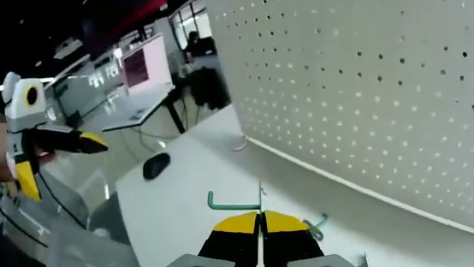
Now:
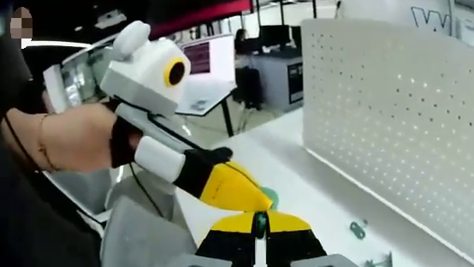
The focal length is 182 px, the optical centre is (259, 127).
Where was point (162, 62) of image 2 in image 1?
moved
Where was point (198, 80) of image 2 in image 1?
[138, 90]
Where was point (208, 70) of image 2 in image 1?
[147, 77]
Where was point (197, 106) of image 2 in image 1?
[136, 116]
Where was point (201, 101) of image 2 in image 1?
[140, 110]
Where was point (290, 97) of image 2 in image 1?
hidden
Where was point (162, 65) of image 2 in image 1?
moved
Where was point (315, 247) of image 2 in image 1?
on the gripper
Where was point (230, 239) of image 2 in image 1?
on the gripper
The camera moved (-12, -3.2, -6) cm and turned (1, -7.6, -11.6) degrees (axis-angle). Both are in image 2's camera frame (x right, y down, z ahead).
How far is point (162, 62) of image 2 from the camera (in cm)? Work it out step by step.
In image 1: it moved, so can't triangulate
Depth by eye ≈ 12.5 cm
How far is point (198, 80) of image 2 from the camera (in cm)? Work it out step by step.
In image 1: (138, 90)
Lens distortion: too large to triangulate
Depth by eye ≈ 85.5 cm
